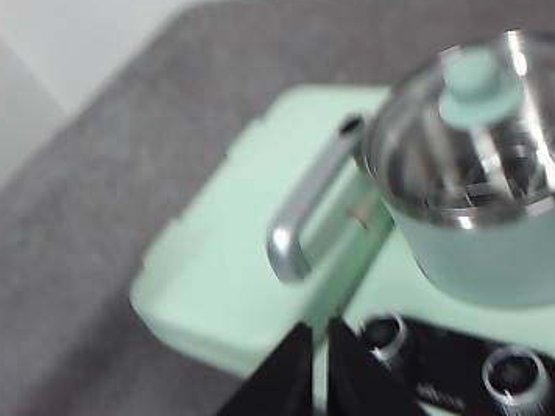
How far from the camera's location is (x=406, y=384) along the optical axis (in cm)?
41.9

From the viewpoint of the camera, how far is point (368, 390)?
0.096m

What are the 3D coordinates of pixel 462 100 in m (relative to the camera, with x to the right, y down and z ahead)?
(0.103, -0.060, 0.384)

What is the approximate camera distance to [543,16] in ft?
2.274

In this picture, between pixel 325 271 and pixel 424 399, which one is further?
pixel 325 271

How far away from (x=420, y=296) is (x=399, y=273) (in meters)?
0.027

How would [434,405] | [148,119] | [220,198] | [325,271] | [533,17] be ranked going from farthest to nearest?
[148,119], [533,17], [220,198], [325,271], [434,405]

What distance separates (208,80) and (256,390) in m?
0.852

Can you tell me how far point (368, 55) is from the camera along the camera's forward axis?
791 millimetres

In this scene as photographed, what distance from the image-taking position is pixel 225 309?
485mm

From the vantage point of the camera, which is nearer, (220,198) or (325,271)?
(325,271)

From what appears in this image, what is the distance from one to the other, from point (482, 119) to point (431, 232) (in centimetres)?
7.0

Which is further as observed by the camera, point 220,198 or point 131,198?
point 131,198

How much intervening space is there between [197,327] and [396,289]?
13.9 cm

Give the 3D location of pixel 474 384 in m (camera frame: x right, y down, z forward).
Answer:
(0.111, 0.100, 0.397)

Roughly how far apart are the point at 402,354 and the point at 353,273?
0.260ft

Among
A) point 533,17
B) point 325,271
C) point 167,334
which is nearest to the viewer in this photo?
point 325,271

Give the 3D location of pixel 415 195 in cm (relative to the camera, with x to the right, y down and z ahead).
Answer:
(8.2, -0.7, 41.2)

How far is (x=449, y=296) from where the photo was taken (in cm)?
44.6

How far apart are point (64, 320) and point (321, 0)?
528 millimetres

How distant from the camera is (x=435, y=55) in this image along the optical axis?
2.401 feet

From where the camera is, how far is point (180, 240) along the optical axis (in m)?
0.559

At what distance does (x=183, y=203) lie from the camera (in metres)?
0.753
